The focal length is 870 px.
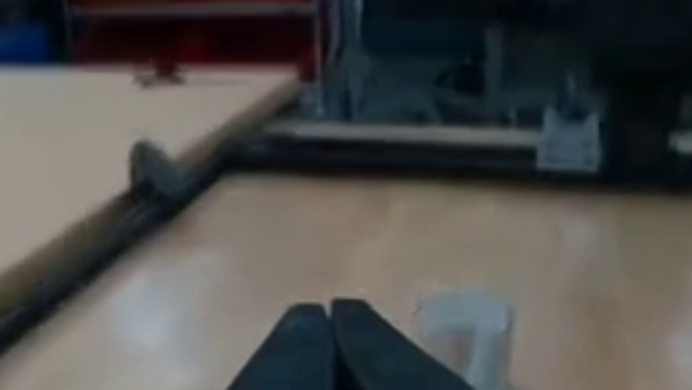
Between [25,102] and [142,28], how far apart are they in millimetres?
2755

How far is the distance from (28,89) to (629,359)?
954 mm

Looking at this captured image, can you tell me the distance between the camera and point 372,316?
0.102 m

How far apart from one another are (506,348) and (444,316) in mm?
28

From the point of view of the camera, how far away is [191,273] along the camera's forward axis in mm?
599

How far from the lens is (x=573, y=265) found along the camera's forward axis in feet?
1.993

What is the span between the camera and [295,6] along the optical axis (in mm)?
3596

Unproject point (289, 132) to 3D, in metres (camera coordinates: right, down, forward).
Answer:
(-0.061, -0.065, 0.903)

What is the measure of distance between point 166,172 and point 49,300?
0.202m

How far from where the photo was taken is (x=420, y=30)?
3773 millimetres

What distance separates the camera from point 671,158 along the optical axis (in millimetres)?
748

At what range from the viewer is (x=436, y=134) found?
885 mm

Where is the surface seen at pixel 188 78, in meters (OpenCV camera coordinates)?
(-0.230, -0.168, 1.235)

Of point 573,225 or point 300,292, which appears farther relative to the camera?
point 573,225

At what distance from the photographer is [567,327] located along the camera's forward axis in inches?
20.60

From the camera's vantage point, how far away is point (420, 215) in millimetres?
701

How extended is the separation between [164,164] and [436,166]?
0.241 metres

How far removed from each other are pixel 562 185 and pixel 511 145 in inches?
3.28

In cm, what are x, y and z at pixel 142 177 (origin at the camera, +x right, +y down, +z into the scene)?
(-17.8, -1.5, 74.2)
